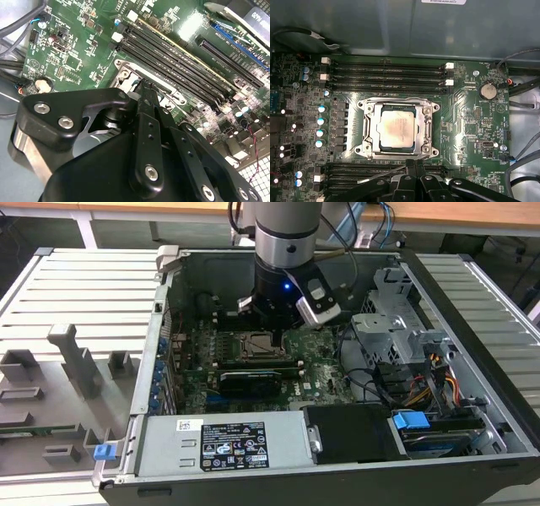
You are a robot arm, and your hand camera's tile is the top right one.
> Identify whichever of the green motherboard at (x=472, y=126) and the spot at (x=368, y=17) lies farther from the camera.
the green motherboard at (x=472, y=126)
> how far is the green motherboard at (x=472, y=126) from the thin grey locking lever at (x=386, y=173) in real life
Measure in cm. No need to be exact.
12 cm
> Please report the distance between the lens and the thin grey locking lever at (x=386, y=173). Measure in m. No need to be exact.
0.19 m
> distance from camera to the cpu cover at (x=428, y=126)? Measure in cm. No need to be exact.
20 cm
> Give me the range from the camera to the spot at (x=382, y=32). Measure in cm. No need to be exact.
16 cm
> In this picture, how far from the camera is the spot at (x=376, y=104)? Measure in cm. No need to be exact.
20 cm
